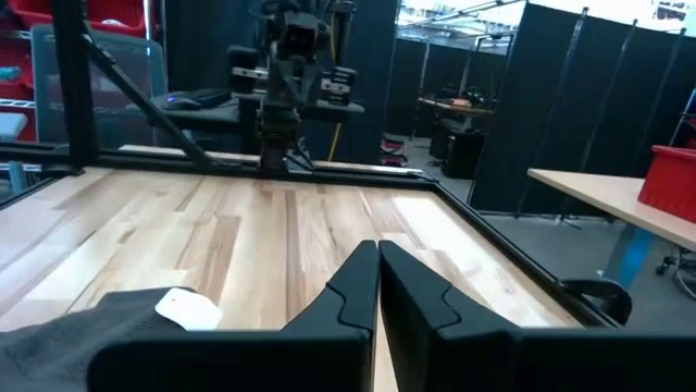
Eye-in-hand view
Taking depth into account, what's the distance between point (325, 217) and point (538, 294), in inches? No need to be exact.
13 inches.
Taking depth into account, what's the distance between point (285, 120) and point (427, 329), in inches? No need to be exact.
27 inches.
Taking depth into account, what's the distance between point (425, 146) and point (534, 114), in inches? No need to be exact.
78 inches.
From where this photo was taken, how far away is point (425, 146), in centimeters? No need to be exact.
481 centimeters.
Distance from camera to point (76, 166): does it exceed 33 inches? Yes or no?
No.
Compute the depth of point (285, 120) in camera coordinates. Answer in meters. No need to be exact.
0.70 meters.
